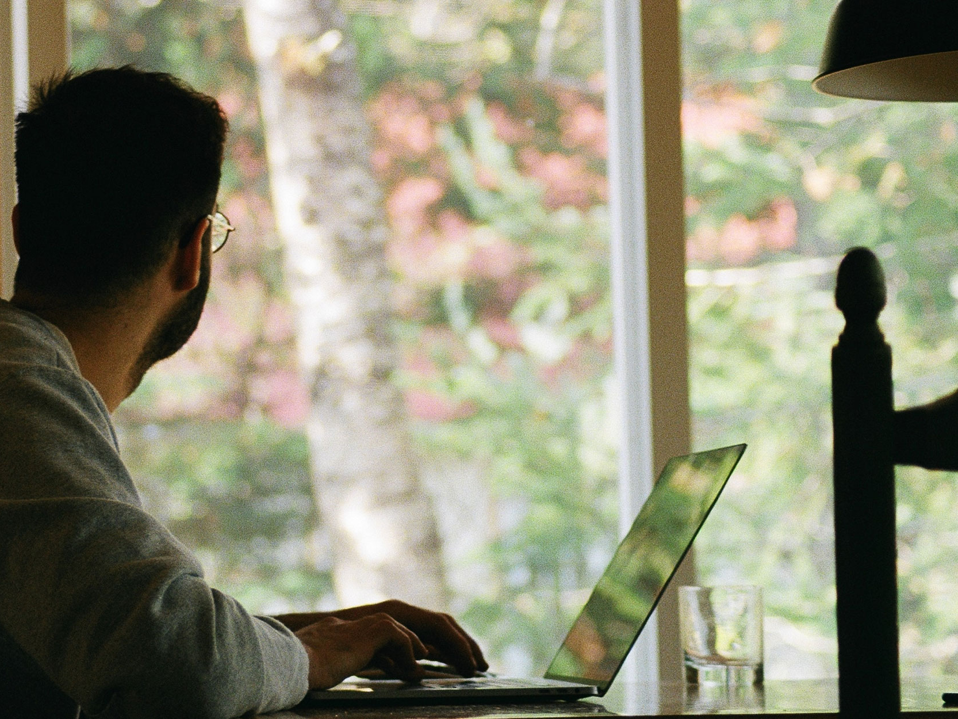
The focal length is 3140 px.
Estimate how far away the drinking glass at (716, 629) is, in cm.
294.5
